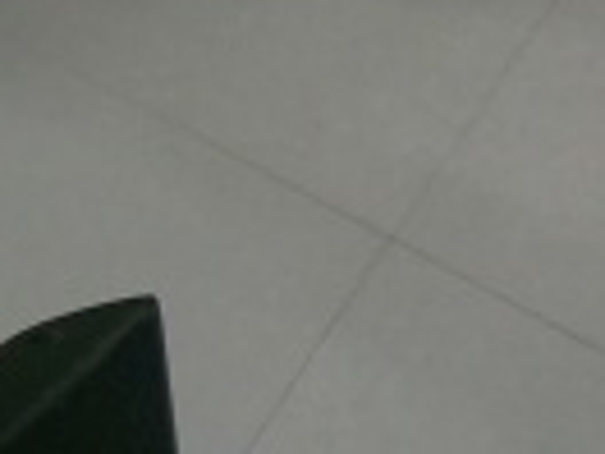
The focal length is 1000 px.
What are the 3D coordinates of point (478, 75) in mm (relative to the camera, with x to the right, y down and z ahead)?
(37, -32, 207)

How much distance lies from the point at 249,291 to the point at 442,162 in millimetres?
46

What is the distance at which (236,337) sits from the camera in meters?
0.204

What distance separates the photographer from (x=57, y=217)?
9.29 inches

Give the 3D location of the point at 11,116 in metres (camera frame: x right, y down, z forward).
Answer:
(-0.064, -0.025, 0.255)

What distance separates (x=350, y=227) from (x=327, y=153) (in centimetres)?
1.9

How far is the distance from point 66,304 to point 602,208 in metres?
0.114

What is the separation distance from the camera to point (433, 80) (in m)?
0.211

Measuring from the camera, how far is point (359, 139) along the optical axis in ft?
0.696

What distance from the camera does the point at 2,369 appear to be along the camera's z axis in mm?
88

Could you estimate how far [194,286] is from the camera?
214mm

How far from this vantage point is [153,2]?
0.253m

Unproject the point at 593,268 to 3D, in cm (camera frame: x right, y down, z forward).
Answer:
(5.3, 0.7, 17.8)

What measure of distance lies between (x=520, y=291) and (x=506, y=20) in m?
0.062

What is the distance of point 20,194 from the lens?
243mm

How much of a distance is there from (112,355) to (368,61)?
14.3 cm

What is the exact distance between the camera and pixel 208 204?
22.1 cm
